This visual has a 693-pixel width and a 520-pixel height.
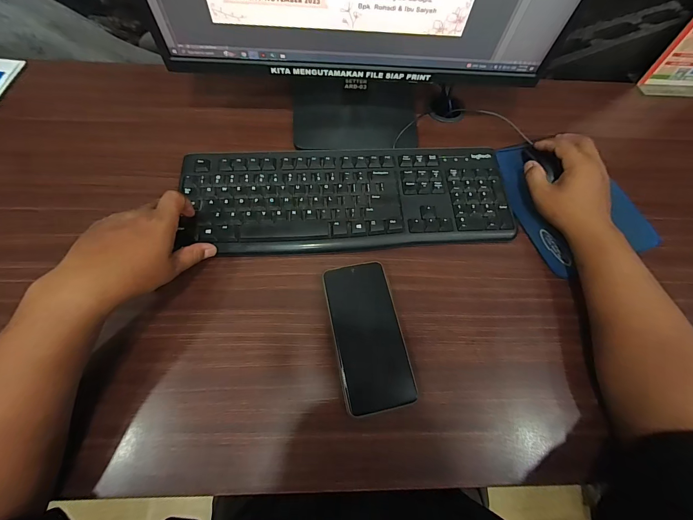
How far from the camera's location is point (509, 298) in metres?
0.385

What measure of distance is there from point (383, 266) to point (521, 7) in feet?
1.096

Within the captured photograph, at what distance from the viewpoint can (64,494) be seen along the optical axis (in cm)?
28.9

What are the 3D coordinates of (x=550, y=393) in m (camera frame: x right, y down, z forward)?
(0.228, 0.149, 0.346)

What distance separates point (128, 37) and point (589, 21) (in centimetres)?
74.2

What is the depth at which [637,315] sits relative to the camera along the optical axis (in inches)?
12.65

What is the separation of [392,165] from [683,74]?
57.9 cm

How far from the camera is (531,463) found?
31.8 centimetres

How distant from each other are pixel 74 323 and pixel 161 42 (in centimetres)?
34.0

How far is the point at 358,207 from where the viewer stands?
0.405 metres

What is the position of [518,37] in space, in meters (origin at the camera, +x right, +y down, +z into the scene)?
(0.211, -0.273, 0.381)

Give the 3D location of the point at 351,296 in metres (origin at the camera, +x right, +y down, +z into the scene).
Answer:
(0.005, 0.042, 0.363)

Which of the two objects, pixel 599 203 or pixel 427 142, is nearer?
pixel 599 203

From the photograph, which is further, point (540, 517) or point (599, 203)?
point (540, 517)

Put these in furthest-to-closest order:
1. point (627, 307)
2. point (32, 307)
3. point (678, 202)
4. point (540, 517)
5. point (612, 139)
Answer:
point (540, 517) → point (612, 139) → point (678, 202) → point (627, 307) → point (32, 307)

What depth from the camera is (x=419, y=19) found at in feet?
1.186

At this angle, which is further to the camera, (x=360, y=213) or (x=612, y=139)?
(x=612, y=139)

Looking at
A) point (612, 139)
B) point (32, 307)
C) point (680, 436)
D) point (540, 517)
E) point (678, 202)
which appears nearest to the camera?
point (32, 307)

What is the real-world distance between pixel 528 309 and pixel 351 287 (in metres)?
0.219

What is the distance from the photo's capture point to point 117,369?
33.5cm

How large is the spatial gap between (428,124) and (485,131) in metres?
0.091

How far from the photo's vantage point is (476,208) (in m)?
0.414

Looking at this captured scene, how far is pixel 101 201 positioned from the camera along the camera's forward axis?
0.423 m
